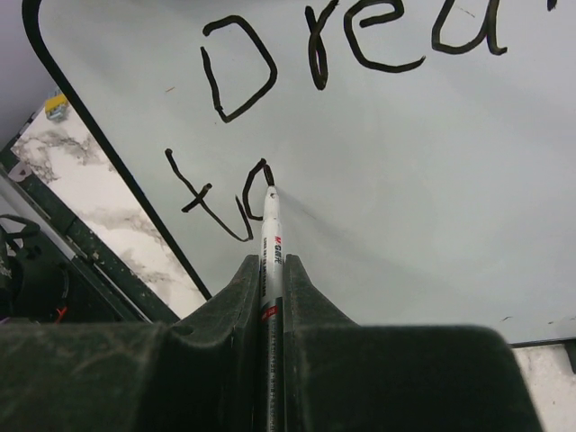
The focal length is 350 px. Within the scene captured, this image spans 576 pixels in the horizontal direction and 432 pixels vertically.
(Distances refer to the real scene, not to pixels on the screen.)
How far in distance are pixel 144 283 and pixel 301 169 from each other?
28.5 centimetres

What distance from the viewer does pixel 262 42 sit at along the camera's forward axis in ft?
0.479

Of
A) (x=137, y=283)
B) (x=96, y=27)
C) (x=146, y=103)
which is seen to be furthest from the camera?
(x=137, y=283)

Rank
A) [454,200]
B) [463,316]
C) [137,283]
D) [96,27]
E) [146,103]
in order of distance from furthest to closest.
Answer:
[137,283] → [463,316] → [454,200] → [146,103] → [96,27]

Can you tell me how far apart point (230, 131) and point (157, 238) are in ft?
0.878

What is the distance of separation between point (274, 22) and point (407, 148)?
0.274ft

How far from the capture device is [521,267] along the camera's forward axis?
0.716 feet

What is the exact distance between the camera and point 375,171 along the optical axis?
0.595 feet

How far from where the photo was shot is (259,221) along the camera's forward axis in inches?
8.15

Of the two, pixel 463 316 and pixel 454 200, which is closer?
pixel 454 200

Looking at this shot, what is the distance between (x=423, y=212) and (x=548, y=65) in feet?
0.282

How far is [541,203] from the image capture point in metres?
0.188

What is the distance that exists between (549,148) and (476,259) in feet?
0.251

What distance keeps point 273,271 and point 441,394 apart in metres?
0.102

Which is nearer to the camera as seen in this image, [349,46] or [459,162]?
[349,46]

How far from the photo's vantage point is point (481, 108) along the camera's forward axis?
15.8cm

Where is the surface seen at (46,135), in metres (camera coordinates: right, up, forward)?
(-0.349, 0.118, 0.499)

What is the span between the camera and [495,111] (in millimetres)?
159

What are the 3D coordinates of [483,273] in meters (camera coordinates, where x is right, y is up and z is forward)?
(0.123, -0.035, 0.223)

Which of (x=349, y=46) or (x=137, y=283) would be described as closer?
(x=349, y=46)

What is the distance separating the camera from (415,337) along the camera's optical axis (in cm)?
3.6

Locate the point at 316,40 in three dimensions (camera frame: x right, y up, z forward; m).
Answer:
(0.011, 0.073, 0.145)

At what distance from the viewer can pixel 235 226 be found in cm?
20.9
